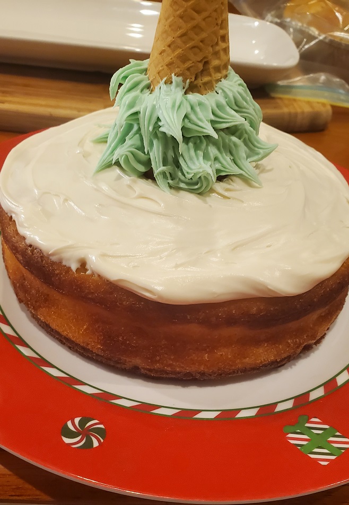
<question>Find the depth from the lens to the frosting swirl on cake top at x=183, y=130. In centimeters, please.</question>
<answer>About 41.6 cm</answer>
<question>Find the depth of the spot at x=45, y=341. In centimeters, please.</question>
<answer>About 41.9 cm</answer>
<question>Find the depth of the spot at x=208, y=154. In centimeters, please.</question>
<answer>About 42.2 cm</answer>
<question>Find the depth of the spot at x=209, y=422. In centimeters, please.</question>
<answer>About 37.3 cm</answer>
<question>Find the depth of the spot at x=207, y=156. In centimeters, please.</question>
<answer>About 42.2 cm</answer>
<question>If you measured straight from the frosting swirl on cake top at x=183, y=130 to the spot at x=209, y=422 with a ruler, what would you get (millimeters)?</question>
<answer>About 174 mm</answer>
